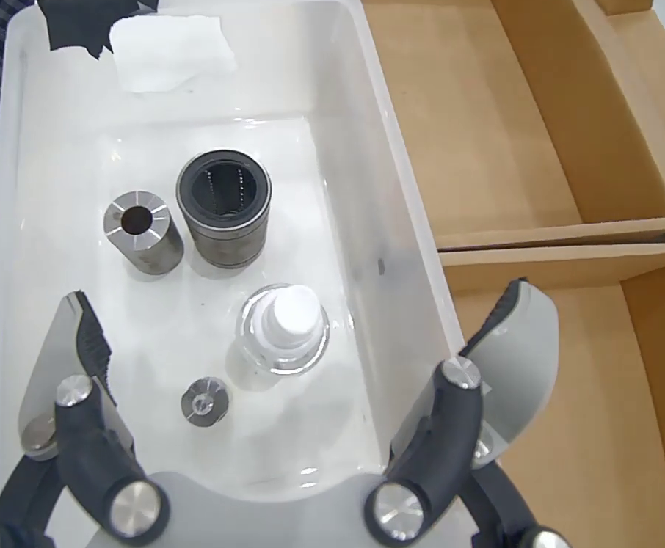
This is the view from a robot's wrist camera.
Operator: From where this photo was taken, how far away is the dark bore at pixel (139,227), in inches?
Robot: Around 7.7 in.
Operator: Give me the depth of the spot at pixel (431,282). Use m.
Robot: Looks like 0.162 m.
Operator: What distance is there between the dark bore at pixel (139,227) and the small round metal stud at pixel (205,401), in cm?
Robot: Just about 10.9 cm.
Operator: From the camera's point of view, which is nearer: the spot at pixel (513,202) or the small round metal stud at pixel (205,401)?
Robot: That's the small round metal stud at pixel (205,401).
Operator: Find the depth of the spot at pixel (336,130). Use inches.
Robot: Approximately 10.0 in.
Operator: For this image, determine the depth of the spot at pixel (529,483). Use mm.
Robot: About 245 mm from the camera.
